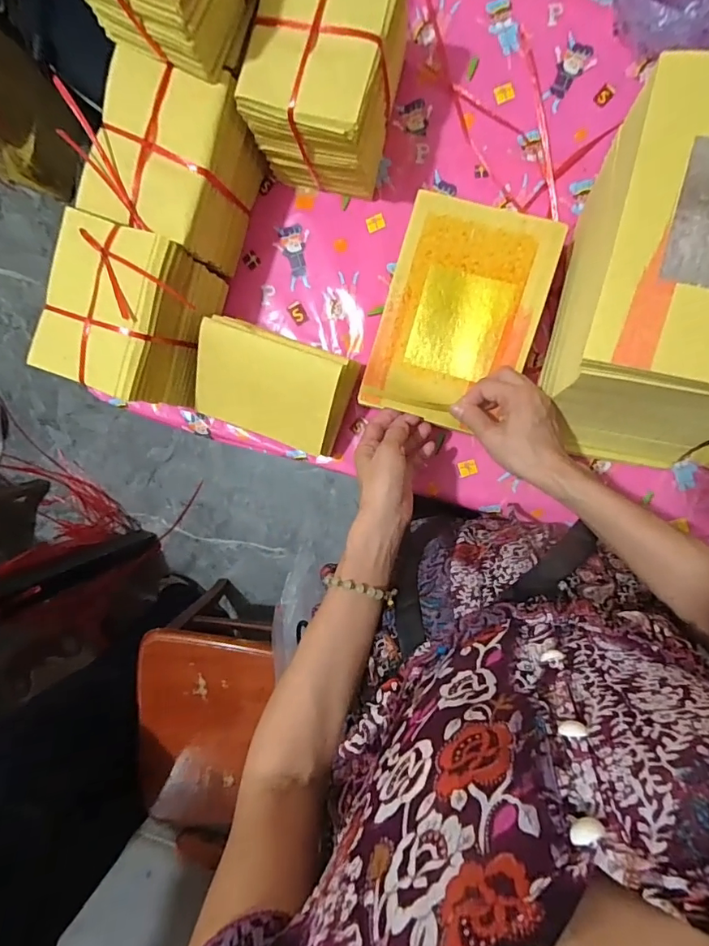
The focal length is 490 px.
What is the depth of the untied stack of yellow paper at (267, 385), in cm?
56.1
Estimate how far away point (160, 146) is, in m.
0.475
